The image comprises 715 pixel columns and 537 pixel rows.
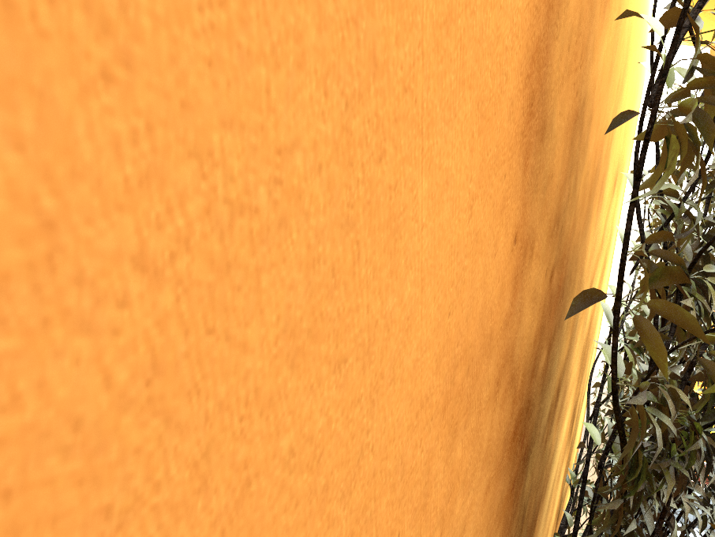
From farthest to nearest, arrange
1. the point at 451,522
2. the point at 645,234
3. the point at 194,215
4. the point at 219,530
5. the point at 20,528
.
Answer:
the point at 645,234
the point at 451,522
the point at 219,530
the point at 194,215
the point at 20,528

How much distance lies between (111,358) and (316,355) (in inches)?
5.4

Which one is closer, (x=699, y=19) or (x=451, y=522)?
(x=451, y=522)

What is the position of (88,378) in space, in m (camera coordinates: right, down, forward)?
(-0.07, 0.03, 0.19)

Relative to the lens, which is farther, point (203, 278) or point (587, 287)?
point (587, 287)

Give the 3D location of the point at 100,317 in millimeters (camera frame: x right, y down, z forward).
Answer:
(-69, 13, 188)

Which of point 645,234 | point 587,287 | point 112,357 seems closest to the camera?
point 112,357

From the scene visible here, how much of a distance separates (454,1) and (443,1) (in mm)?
21

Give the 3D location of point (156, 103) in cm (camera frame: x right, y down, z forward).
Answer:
(-6, -5, 19)

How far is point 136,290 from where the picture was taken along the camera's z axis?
200 mm

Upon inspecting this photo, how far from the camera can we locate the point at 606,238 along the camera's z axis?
2.43 meters

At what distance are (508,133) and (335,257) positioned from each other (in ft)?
1.20

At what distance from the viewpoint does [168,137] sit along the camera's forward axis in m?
0.20

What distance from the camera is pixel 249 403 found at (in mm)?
273

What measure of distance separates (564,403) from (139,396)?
1800mm

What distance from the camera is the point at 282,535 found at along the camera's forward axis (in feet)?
1.05

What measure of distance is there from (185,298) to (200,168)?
41mm

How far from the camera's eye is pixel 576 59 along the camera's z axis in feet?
3.20

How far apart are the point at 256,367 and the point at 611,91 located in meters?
1.53

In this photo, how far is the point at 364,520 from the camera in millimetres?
431

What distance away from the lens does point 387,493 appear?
1.53ft

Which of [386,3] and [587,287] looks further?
[587,287]

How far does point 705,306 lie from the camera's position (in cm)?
115
